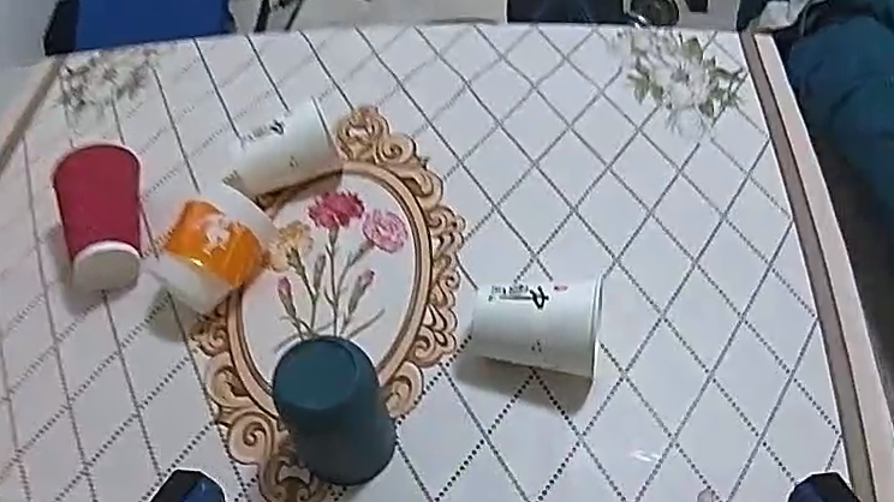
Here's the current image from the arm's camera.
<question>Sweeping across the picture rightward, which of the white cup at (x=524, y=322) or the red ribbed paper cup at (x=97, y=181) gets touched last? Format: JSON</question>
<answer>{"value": "the white cup"}</answer>
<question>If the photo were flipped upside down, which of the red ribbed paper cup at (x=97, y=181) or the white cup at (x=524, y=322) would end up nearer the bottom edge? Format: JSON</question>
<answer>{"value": "the red ribbed paper cup"}</answer>
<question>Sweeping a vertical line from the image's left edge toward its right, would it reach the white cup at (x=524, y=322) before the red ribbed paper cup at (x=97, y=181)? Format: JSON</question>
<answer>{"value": "no"}</answer>
